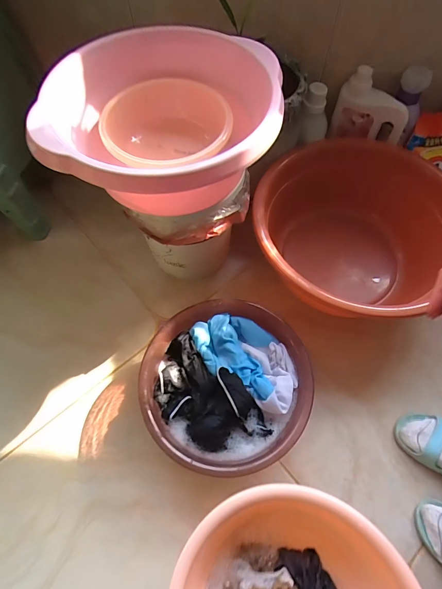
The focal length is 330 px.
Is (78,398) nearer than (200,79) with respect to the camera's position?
No

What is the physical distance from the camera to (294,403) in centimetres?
60.1

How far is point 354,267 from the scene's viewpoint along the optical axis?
891mm

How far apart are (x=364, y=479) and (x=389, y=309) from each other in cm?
33.1

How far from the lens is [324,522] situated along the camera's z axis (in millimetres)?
511

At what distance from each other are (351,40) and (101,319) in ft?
2.71

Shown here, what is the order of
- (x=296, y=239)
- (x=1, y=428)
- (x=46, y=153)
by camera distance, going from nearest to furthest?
1. (x=46, y=153)
2. (x=1, y=428)
3. (x=296, y=239)

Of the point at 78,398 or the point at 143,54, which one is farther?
the point at 78,398

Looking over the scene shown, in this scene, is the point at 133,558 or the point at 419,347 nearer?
the point at 133,558

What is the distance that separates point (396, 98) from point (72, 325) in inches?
37.46

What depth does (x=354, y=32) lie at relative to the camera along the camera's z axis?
654 mm

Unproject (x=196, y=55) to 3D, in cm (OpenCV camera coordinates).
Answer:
(-4.3, -41.8, 57.0)

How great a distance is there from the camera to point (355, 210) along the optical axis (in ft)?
2.72

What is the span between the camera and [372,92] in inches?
29.97

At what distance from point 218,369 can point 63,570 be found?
426 mm

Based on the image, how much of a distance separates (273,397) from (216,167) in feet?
1.32

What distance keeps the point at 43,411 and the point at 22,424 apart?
0.157 ft

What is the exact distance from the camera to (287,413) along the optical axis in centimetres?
59.6

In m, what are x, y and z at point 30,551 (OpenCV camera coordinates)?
(-0.332, 0.447, 0.568)

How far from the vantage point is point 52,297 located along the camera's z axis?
81.0cm

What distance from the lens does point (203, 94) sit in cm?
60.0

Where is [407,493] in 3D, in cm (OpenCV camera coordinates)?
(34.6, 37.0, 60.5)

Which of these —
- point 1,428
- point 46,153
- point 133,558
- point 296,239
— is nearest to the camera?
point 46,153
